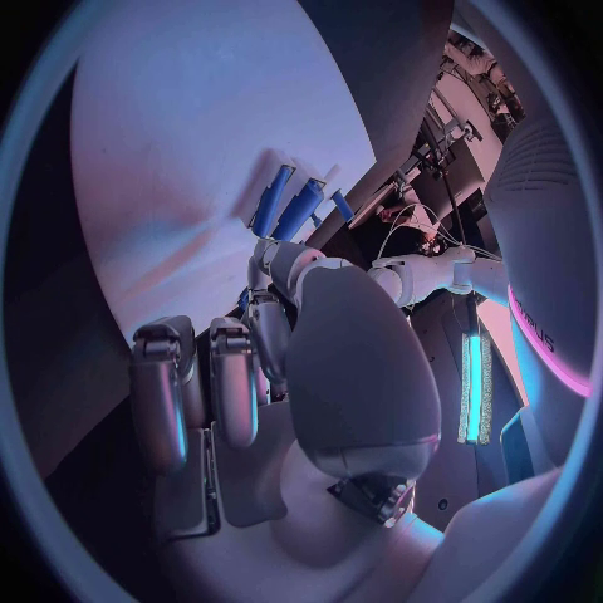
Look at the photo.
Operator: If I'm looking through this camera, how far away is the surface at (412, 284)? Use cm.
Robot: ~35.8 centimeters
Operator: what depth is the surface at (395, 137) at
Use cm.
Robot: ~23.3 centimeters
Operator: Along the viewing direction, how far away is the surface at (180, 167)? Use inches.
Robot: ~2.4 inches
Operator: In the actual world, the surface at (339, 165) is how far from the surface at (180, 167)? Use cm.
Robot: ~18.5 centimeters
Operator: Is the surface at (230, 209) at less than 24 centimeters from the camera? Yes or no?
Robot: yes
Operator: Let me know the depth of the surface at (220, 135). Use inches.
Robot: ~2.5 inches
